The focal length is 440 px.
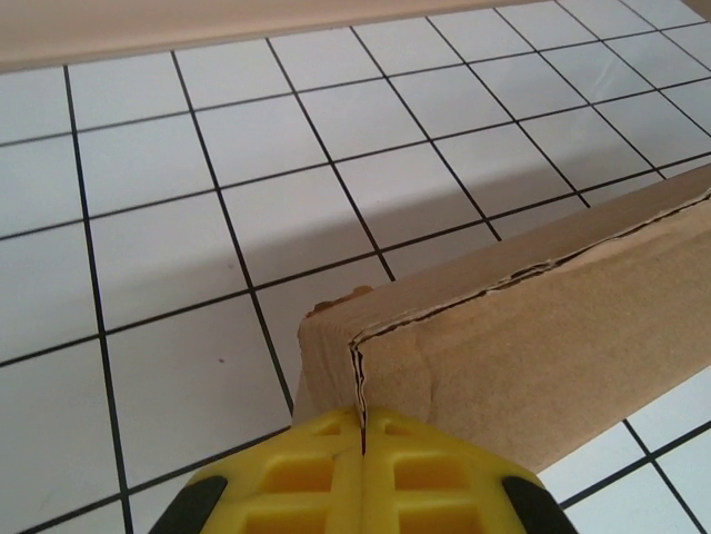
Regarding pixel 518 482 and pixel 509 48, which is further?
pixel 509 48

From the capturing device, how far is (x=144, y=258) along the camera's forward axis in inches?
12.47

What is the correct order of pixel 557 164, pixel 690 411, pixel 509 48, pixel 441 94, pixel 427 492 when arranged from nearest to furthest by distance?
pixel 427 492
pixel 690 411
pixel 557 164
pixel 441 94
pixel 509 48

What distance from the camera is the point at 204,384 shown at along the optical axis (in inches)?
10.76

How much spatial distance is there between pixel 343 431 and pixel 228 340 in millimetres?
226

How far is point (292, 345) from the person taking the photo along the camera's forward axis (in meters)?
0.293

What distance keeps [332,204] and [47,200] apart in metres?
0.220

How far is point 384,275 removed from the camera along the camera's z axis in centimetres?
32.9

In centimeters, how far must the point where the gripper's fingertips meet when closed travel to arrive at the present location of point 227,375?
20.4

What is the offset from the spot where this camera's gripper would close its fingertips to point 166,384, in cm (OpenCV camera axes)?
(-11.8, 3.7, 17.7)

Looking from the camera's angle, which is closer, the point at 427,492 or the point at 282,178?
the point at 427,492

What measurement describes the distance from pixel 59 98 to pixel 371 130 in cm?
28.6

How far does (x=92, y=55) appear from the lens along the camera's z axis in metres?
0.434

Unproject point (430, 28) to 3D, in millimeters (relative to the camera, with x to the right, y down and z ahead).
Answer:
(92, -287, 519)

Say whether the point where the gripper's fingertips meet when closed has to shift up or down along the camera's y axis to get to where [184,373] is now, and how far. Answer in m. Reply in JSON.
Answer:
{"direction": "down", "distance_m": 0.031}

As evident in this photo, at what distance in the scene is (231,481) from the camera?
0.063 metres

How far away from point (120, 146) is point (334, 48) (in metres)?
0.248

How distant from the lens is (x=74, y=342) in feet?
0.917

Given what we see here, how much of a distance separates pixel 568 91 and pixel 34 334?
0.537 m

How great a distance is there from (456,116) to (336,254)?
209 millimetres

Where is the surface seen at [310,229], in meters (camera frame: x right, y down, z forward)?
(-0.034, -0.031, 0.344)

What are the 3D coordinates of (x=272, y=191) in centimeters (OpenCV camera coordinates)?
(-6.6, -6.4, 36.2)

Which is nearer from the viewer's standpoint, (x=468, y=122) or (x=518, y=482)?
(x=518, y=482)

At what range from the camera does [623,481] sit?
26.6 cm

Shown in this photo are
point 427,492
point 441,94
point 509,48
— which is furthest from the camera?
point 509,48

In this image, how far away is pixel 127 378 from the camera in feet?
0.887

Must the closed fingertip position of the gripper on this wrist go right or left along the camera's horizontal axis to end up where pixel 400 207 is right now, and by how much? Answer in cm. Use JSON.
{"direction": "right", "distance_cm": 3.8}
